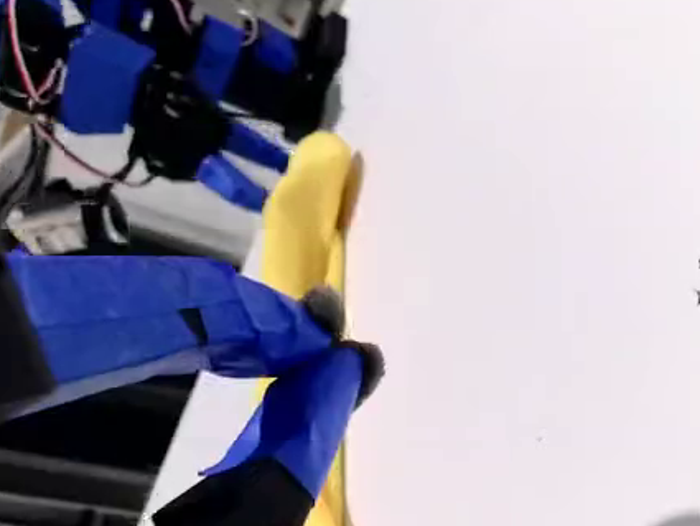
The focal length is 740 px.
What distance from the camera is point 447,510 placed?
0.230m

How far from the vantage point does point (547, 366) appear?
0.679 feet

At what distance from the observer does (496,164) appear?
27.1cm

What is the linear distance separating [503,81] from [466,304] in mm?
90

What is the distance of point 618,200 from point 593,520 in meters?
0.084

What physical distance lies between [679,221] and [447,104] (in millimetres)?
172

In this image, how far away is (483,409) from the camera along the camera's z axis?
0.757 feet

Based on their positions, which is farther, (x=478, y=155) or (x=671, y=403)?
(x=478, y=155)

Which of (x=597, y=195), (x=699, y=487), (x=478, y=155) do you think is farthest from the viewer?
(x=478, y=155)

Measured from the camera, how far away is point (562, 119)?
0.779 ft

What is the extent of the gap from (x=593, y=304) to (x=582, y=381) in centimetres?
2.1

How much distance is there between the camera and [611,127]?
21.1 centimetres

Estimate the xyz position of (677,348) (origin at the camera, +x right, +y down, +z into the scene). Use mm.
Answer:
(75, 20, 165)

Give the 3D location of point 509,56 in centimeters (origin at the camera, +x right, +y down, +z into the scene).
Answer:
(6.2, -8.0, 28.7)

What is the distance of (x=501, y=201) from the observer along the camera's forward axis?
0.853ft

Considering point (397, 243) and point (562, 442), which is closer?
point (562, 442)

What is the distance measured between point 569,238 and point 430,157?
128 mm

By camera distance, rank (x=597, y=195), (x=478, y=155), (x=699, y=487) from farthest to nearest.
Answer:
(x=478, y=155)
(x=597, y=195)
(x=699, y=487)

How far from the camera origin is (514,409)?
216mm

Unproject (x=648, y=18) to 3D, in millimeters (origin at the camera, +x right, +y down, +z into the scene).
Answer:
(85, -70, 208)

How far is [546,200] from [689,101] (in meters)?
0.059

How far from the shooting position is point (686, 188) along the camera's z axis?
0.177 metres
